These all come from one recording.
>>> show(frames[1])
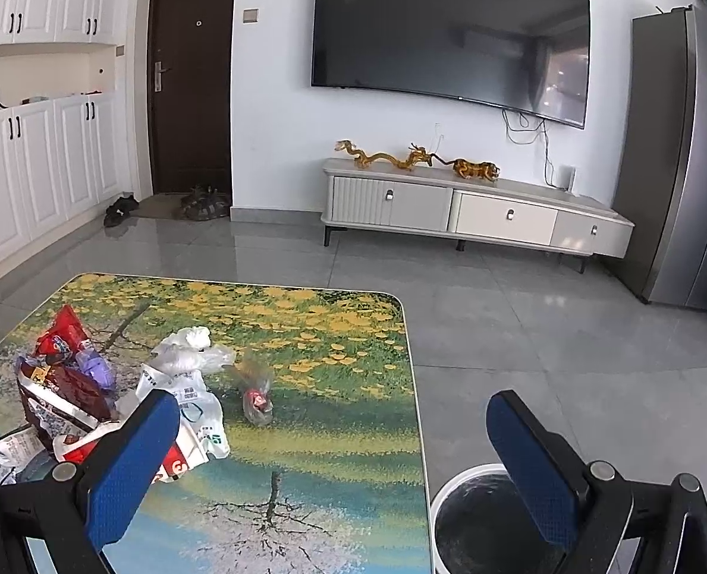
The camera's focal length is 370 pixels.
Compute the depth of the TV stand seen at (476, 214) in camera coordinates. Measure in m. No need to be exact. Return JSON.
{"result_m": 1.8}
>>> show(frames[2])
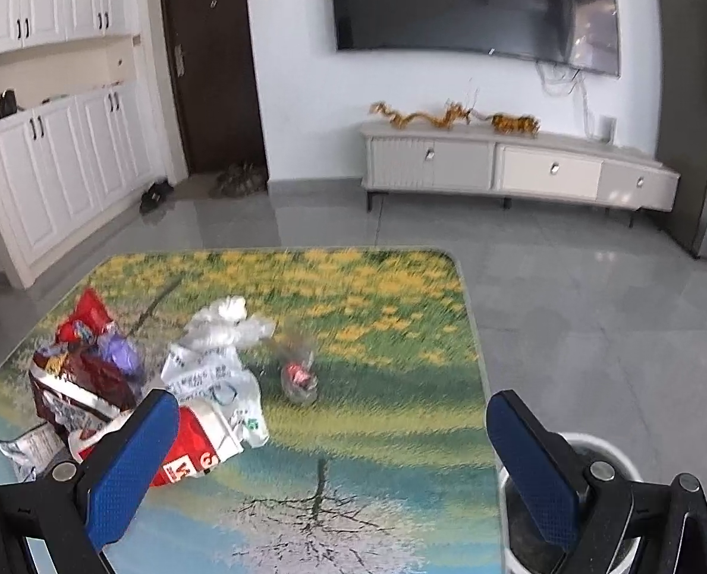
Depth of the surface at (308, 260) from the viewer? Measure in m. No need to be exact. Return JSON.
{"result_m": 0.5}
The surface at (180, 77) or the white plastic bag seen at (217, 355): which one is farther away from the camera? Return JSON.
{"result": "surface at (180, 77)"}
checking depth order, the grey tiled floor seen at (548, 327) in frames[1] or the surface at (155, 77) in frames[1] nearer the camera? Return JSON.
{"result": "grey tiled floor seen at (548, 327) in frames[1]"}
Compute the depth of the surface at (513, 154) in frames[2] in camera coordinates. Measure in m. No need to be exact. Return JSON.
{"result_m": 1.5}
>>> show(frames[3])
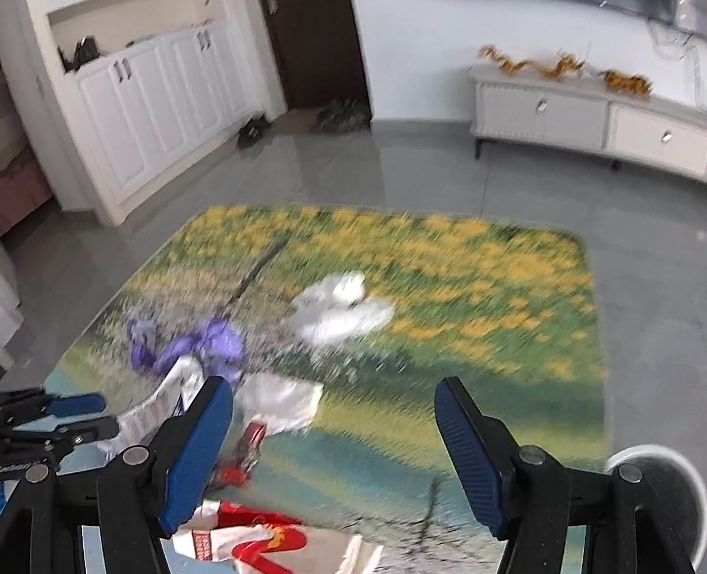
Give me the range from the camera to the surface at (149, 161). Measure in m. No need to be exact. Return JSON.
{"result_m": 1.8}
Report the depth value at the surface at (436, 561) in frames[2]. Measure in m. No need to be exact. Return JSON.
{"result_m": 0.2}
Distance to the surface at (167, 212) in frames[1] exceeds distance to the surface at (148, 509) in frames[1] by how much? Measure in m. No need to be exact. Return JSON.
{"result_m": 2.1}
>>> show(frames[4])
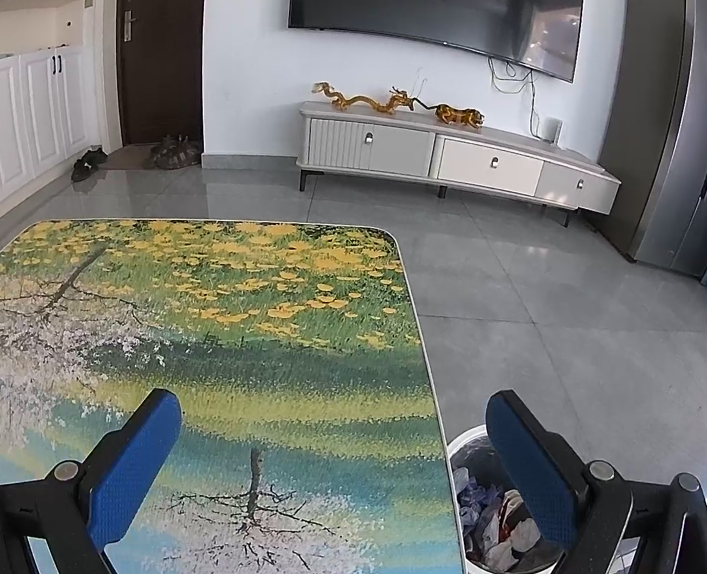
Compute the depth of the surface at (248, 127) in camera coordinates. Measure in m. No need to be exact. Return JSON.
{"result_m": 1.8}
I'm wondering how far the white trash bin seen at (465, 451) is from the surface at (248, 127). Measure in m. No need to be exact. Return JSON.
{"result_m": 1.9}
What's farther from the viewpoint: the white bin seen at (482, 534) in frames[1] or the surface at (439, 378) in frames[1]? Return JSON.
{"result": "surface at (439, 378) in frames[1]"}
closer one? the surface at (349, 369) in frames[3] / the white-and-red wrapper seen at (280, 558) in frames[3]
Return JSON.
{"result": "white-and-red wrapper seen at (280, 558) in frames[3]"}
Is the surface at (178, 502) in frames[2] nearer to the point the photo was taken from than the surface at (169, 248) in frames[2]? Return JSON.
{"result": true}
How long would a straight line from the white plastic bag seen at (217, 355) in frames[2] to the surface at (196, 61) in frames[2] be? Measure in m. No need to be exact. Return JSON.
{"result_m": 2.8}
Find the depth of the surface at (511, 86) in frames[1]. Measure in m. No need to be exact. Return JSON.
{"result_m": 1.6}
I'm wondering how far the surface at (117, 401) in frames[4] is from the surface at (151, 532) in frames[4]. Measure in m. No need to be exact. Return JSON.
{"result_m": 0.1}
